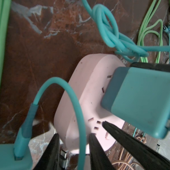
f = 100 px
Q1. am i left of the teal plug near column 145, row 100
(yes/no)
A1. Yes.

